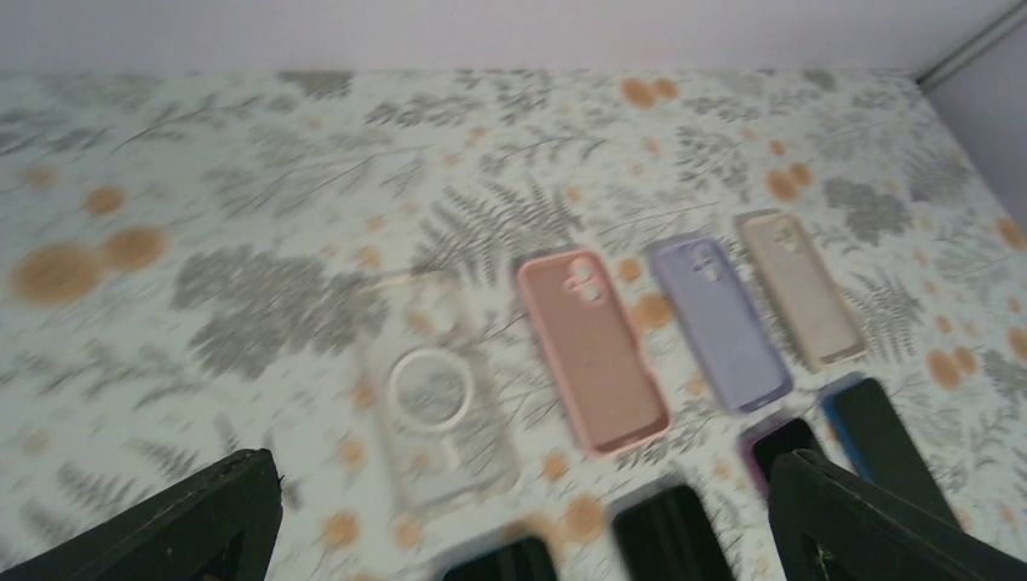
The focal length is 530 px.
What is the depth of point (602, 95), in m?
0.515
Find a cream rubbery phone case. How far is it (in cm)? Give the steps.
Location: (818, 315)
Edges: (764, 211), (842, 361)
Size in pixels = √((842 − 764)² + (361 − 211)²) = 169 px
Real size ≈ 15.8 cm
Depth = focal length × real size ÷ size in pixels = 530 × 15.8 ÷ 169 = 49.6 cm
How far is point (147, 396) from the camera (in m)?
0.291
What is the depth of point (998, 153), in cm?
71.8
